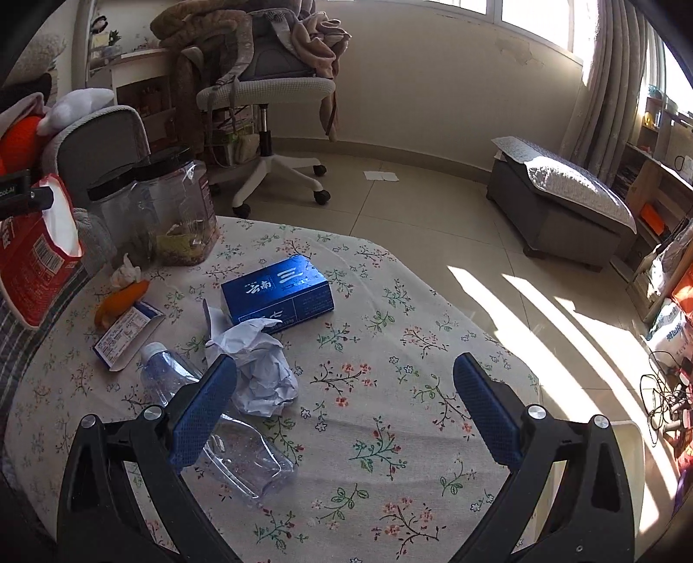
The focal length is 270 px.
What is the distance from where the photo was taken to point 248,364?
209mm

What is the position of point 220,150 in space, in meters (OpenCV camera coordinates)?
(-0.743, -0.781, 1.313)

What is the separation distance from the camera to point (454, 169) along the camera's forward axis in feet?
4.606

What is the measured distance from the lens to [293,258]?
0.969ft

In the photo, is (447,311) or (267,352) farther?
(447,311)

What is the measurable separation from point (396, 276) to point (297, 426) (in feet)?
0.763

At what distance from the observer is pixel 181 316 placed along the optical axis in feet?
0.891

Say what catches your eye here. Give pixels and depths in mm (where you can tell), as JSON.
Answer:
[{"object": "tablecloth", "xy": [390, 415], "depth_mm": 207}, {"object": "crumpled white paper", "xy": [260, 368], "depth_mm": 209}, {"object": "orange peel", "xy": [121, 297], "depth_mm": 245}, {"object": "small opened carton", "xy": [127, 333], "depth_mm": 227}, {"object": "blue box", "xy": [277, 294], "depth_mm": 254}, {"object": "crushed clear plastic bottle", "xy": [221, 426]}]

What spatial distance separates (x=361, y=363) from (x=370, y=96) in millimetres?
1540

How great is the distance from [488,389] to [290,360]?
0.200 m

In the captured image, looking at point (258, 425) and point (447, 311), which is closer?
point (258, 425)

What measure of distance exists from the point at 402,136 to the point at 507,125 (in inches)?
25.53

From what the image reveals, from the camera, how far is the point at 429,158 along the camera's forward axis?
1.414 m

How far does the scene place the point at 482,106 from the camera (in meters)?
1.113

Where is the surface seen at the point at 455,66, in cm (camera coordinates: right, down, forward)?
(59.5, -118.2, 100.4)

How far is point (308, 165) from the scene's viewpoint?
3.852ft

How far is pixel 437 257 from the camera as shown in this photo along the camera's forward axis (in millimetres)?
812

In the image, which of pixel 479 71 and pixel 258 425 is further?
pixel 479 71
